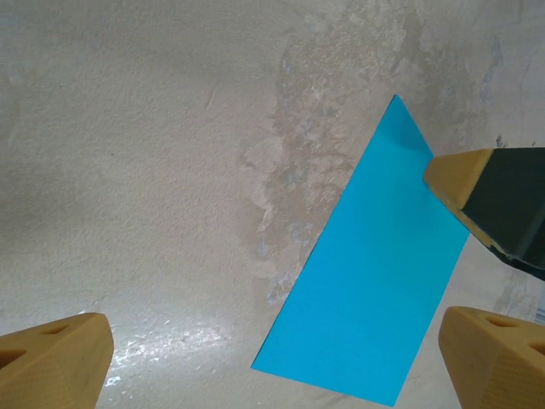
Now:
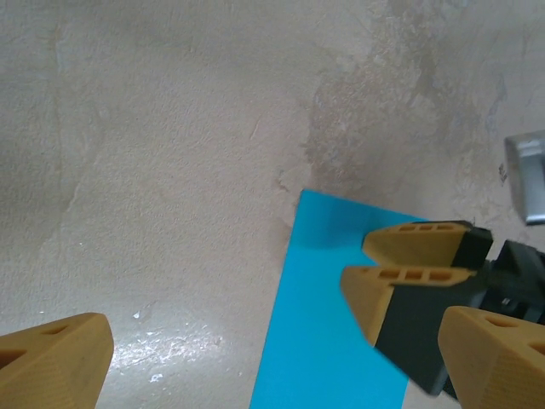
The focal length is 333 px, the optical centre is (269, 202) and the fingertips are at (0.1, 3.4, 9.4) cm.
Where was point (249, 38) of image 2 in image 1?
out of view
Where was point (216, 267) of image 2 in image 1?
[176, 256]
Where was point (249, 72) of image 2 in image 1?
[200, 31]
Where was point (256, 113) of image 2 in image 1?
[212, 80]
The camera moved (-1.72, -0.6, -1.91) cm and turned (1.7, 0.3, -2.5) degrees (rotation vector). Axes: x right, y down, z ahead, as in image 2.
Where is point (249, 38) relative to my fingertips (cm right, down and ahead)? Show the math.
Match in image 1: out of view, so can't triangulate
Depth by eye ≈ 15.5 cm
Right of the camera = (x - centre x) · depth / focal length = (249 - 269) · 15.5 / 333 = -0.9 cm
Down from the camera = (y - centre y) · depth / focal length = (38 - 202) · 15.5 / 333 = -7.6 cm
Offset = (right, down, depth) - fingertips = (-0.9, -7.6, 15.5) - (0.1, 3.4, 9.4) = (-1.0, -11.0, 6.1) cm
Between the fingers? no
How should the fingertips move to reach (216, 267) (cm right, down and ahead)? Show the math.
Match in image 1: (176, 256)
Lens distortion: small
Corrected for the turn = (176, 256) rotated by (-1.7, -0.3, 2.5) degrees = (171, 262)
Disparity in x = 171 - 216 = -45 px
Pixels from centre = 171 - 269 = -98 px
Depth = (focal length · move right - pixels from centre · move ahead) / disparity = (333 · (-1.72) - (-98) · (-1.91)) / (-45) = (-572.76 - 187.18) / (-45) = -759.94 / (-45) = 16.9 cm
Right of the camera = (x - centre x) · depth / focal length = (216 - 269) · 16.9 / 333 = -2.7 cm
Down from the camera = (y - centre y) · depth / focal length = (267 - 202) · 16.9 / 333 = 3.3 cm
Offset = (right, down, depth) - fingertips = (-2.7, 3.3, 16.9) - (0.1, 3.4, 9.4) = (-2.8, -0.1, 7.5) cm
Between the fingers? no
